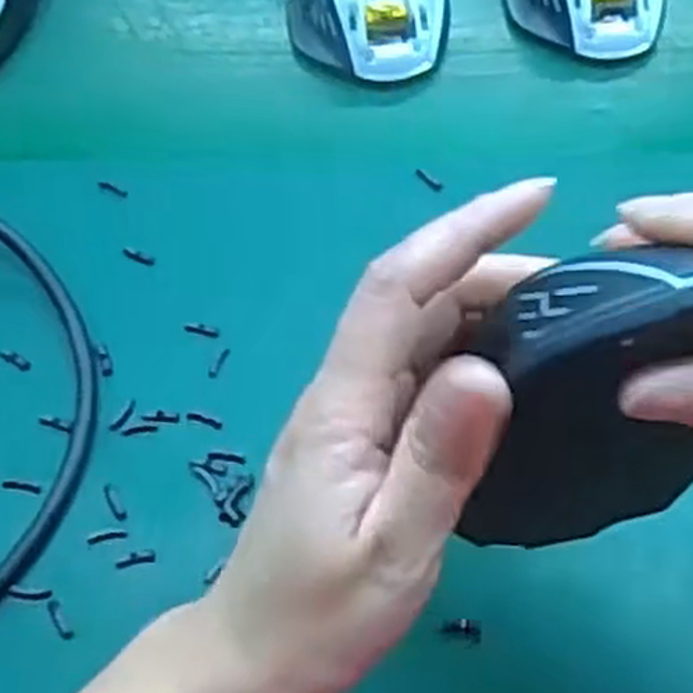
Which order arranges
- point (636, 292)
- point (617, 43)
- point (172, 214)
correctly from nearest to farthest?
point (636, 292), point (172, 214), point (617, 43)

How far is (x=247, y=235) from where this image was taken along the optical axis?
1.430 feet

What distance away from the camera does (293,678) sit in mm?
259

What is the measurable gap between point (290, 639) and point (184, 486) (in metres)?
0.137

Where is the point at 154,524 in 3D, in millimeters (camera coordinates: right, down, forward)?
(-66, 61, 373)

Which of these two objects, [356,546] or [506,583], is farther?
[506,583]

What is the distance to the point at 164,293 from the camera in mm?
420

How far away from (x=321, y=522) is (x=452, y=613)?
12.5cm

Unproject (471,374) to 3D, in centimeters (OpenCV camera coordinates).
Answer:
(2.7, 0.6, 22.8)

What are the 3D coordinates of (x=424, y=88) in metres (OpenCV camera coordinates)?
(0.035, -0.118, 0.487)

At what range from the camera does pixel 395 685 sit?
0.348 metres

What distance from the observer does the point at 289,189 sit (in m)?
0.449

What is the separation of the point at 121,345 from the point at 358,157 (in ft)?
0.429

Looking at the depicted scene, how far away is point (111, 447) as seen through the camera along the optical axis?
15.22 inches

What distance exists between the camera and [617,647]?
1.177 feet

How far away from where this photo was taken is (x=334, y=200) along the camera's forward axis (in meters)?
0.445

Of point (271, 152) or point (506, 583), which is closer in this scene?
point (506, 583)

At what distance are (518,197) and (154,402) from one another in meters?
0.186

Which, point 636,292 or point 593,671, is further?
point 593,671

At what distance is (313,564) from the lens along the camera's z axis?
0.243 metres

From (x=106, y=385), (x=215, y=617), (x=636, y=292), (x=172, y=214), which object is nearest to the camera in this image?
(x=636, y=292)

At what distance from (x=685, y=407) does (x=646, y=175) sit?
0.802 feet
